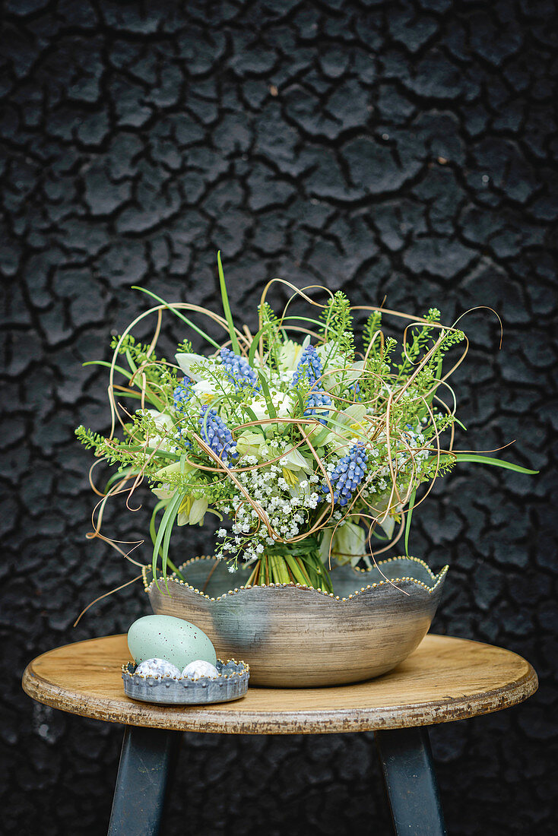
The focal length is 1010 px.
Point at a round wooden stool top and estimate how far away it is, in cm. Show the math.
Location: (294, 710)
Endpoints: (26, 690), (537, 685)
Apparent size = sqrt((537 - 26)^2 + (690 - 685)^2) = 511 px
Physical size: about 33.4 cm
Depth = focal length * physical size / apparent size = 1010 * 33.4 / 511 = 66.0 cm
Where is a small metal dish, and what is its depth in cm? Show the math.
Location: (188, 687)
Endpoints: (124, 688), (248, 680)
Apparent size = sqrt((248 - 124)^2 + (688 - 680)^2) = 124 px
Physical size: about 7.8 cm
Depth = focal length * physical size / apparent size = 1010 * 7.8 / 124 = 63.5 cm
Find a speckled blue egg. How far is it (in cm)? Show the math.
Location: (169, 641)
Endpoints: (128, 634), (214, 649)
Apparent size = sqrt((214 - 128)^2 + (649 - 634)^2) = 87 px
Physical size: about 5.8 cm
Depth = focal length * physical size / apparent size = 1010 * 5.8 / 87 = 67.3 cm
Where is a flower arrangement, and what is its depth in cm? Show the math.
Location: (283, 433)
Endpoints: (83, 443), (524, 470)
Apparent size = sqrt((524 - 83)^2 + (470 - 443)^2) = 442 px
Physical size: about 31.6 cm
Depth = focal length * physical size / apparent size = 1010 * 31.6 / 442 = 72.2 cm
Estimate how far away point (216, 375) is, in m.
0.705
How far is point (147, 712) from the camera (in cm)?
62.2
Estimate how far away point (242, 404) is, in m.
0.691
